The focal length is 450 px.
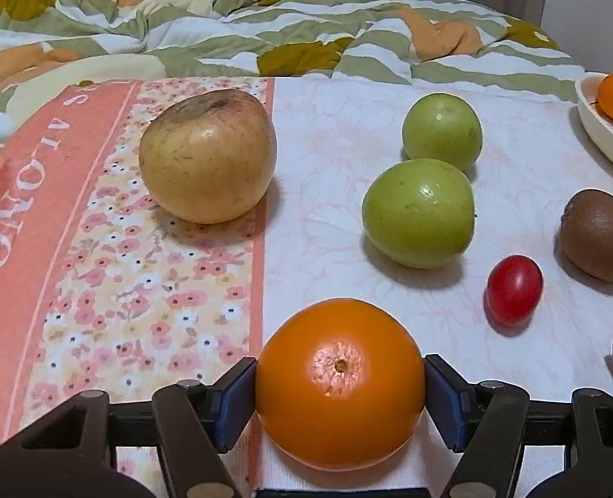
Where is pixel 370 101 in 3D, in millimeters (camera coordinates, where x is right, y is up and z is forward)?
(48, 114, 330)

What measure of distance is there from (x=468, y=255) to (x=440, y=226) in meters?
0.049

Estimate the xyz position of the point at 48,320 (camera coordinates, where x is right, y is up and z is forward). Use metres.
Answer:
(-0.127, -0.033, 0.190)

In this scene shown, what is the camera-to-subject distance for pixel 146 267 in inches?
8.41

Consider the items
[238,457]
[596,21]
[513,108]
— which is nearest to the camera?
[238,457]

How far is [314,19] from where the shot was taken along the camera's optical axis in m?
0.872

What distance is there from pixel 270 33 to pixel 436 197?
2.522ft

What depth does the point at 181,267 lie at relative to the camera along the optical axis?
0.215m

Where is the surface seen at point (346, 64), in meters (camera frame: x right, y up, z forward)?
(0.058, 0.286, 0.651)

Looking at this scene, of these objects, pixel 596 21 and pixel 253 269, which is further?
pixel 596 21

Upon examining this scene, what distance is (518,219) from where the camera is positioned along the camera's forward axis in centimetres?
25.1

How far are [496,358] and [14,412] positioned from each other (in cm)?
22.1

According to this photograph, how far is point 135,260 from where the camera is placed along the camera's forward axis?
0.216 meters

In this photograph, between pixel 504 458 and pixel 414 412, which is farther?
pixel 414 412

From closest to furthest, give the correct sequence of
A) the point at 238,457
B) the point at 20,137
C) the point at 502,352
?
the point at 238,457, the point at 502,352, the point at 20,137

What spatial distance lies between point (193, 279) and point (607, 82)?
1.325 ft

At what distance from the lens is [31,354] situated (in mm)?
177

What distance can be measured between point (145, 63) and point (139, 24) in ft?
0.734

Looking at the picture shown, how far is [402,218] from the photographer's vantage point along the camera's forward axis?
19.4cm

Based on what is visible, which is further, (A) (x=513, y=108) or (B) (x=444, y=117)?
(A) (x=513, y=108)

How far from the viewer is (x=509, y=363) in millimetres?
186

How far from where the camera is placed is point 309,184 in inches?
10.26

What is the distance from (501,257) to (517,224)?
3.3 cm
